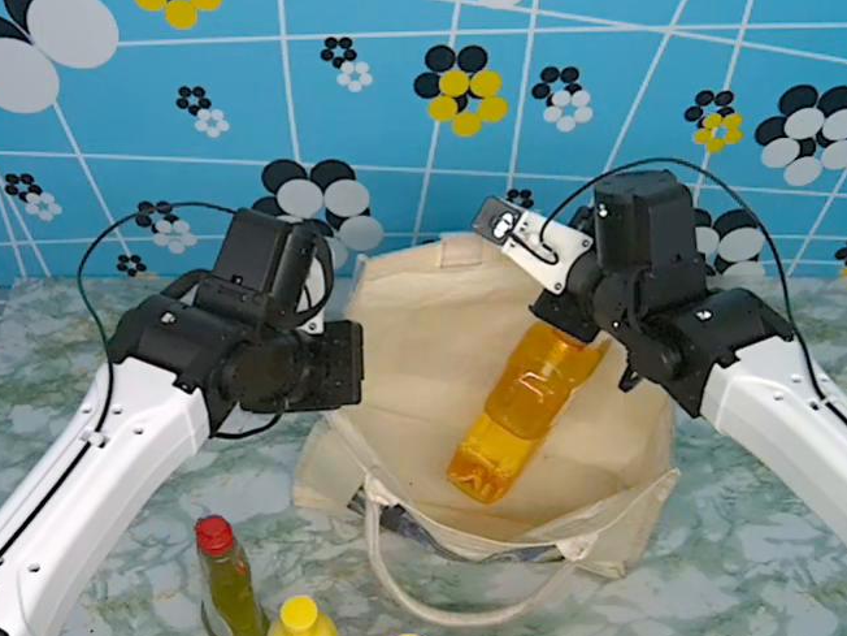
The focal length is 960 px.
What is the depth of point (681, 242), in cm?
65.0
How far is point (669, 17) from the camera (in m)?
0.989
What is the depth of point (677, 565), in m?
0.984
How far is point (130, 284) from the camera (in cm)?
125.3
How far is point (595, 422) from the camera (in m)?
1.018
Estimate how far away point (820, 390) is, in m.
0.573
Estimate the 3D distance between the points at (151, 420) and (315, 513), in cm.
50.7
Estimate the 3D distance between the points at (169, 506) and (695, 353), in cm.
61.9
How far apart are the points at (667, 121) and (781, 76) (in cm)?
12.4
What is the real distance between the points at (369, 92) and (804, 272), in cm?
61.9
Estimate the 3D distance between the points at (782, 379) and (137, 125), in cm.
77.5
